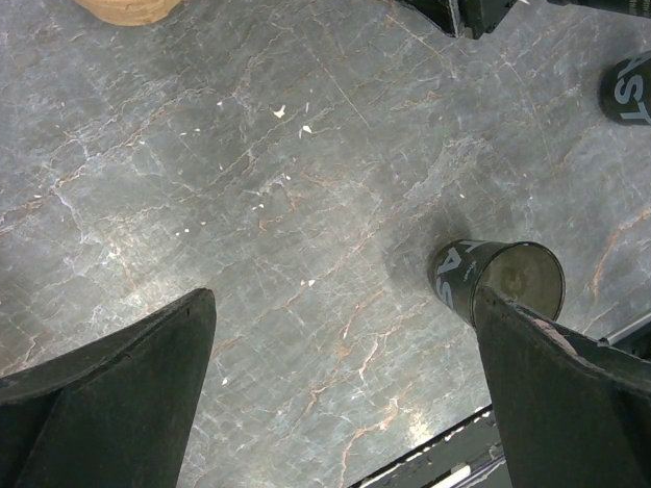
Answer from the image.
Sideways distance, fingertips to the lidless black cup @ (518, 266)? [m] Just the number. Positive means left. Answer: -0.130
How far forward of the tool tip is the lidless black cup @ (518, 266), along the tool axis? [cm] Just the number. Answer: 11.8
